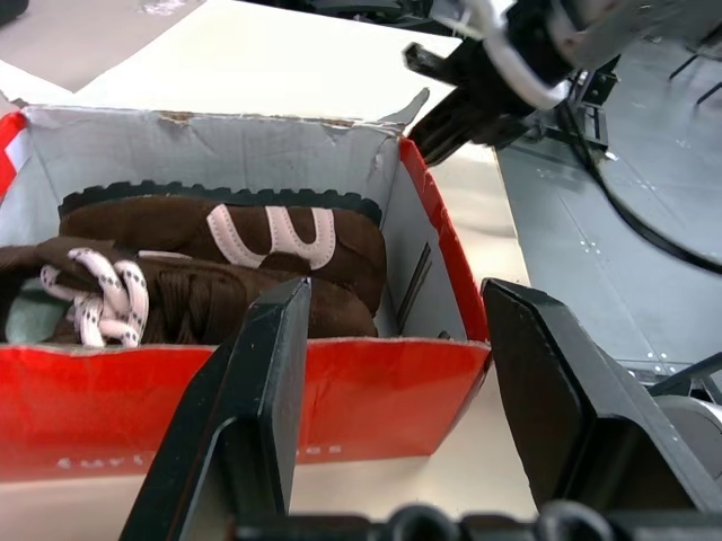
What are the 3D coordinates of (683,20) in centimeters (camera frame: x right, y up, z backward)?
(14.4, 11.3, -19.8)

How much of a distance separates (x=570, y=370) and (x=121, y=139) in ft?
0.726

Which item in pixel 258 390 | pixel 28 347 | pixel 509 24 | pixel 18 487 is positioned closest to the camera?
pixel 258 390

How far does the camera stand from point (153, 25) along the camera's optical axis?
498 millimetres

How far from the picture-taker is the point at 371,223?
8.73 inches

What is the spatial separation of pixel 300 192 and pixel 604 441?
0.204m

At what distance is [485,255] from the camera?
290 mm

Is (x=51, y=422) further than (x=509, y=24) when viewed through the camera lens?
No

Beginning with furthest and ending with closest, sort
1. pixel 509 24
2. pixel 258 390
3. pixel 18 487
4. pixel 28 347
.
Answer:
pixel 509 24 → pixel 18 487 → pixel 28 347 → pixel 258 390

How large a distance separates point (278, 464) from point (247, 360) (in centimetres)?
1.6

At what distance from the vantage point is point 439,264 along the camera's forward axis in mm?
198

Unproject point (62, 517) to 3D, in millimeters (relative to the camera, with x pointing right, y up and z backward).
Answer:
(-101, -83, -148)

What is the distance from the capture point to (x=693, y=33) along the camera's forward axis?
20.1cm

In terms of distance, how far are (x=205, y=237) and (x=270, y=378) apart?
149mm

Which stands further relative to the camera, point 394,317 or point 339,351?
point 394,317

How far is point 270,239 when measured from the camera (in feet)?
0.665

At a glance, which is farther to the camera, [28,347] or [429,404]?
[429,404]

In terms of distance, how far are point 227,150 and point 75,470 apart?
153 mm

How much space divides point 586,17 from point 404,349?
18.7 centimetres

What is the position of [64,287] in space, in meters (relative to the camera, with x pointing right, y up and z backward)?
(-0.110, -0.006, -0.163)

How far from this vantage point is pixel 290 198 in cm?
24.1

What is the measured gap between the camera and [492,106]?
10.11 inches

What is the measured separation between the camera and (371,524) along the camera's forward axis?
0.054m
